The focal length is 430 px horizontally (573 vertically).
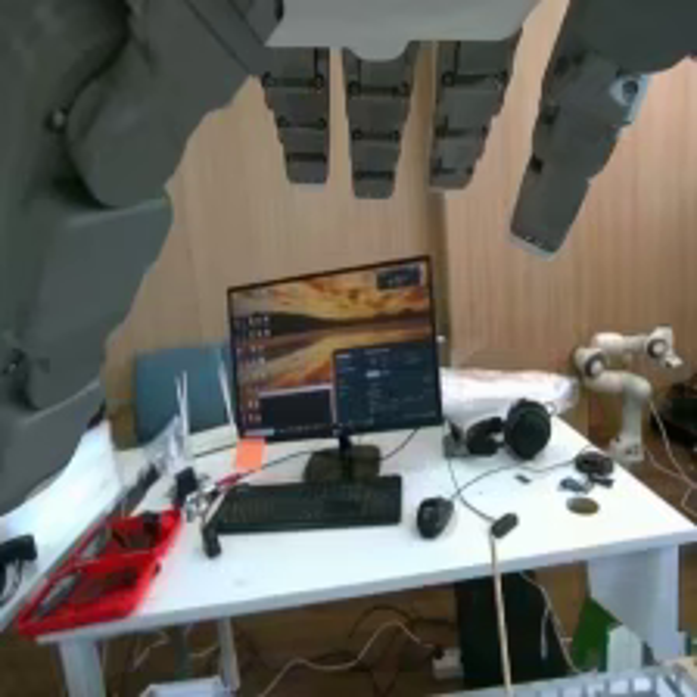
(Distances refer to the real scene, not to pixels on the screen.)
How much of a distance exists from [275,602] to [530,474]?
0.608 m

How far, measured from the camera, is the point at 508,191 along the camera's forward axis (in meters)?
2.553

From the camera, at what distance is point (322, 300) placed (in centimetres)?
111.4

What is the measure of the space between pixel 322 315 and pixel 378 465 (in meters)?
0.326

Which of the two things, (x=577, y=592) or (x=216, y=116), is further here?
(x=216, y=116)

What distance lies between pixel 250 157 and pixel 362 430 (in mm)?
2128

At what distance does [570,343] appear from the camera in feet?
8.824

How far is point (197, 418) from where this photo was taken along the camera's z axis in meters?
2.572

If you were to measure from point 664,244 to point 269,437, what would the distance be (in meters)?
2.831

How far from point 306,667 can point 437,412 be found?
1076 millimetres

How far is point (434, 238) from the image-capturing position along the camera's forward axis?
9.327 ft

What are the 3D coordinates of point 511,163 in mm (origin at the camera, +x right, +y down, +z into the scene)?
(946, -825, 2531)

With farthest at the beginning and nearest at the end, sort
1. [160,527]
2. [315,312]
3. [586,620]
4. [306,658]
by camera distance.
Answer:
[306,658] → [586,620] → [315,312] → [160,527]

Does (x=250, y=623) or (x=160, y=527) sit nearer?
(x=160, y=527)

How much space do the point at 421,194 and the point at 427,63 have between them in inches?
24.29

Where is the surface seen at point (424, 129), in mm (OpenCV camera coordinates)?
(465, -1066, 2762)

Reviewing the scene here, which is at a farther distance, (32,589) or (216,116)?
(216,116)

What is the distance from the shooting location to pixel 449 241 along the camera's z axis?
8.524ft

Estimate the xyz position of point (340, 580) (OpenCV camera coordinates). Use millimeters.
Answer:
(-22, 318, 768)

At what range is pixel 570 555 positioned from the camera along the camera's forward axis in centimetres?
75.6

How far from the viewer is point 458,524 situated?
2.843ft

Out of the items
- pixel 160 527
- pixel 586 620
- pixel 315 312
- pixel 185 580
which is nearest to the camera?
pixel 185 580

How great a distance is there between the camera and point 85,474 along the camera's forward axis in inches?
47.39
